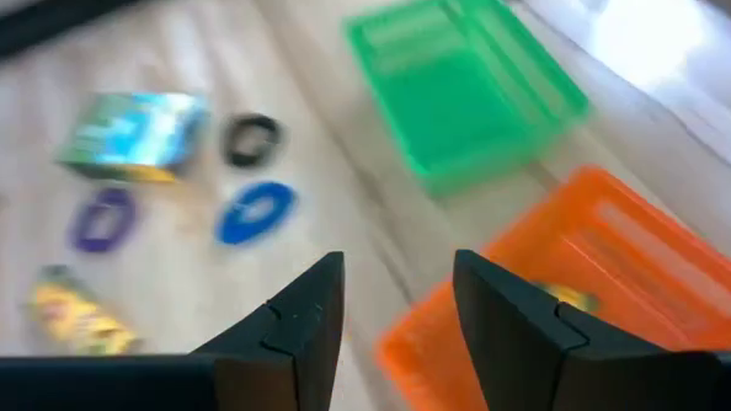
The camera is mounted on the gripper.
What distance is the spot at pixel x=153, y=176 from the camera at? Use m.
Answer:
0.320
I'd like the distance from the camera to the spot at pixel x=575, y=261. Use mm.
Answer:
241
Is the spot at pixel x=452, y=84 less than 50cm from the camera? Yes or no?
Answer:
yes
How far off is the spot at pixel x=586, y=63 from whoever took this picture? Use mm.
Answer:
318
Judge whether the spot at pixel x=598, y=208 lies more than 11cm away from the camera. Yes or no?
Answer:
yes
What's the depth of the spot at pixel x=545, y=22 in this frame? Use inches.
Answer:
13.6
